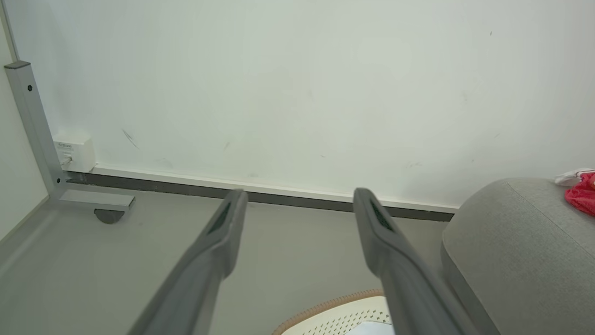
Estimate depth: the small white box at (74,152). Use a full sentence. Relative to the camera, the small white box at (74,152) sits at a depth of 67.2 cm.
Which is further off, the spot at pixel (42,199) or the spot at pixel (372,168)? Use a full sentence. Of the spot at pixel (42,199) and the spot at pixel (372,168), the one farther from the camera is the spot at pixel (372,168).
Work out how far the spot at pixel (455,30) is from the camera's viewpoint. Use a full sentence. The estimated depth of the spot at pixel (455,30) from the camera is 63.8 cm.
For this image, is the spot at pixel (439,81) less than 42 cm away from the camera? No.
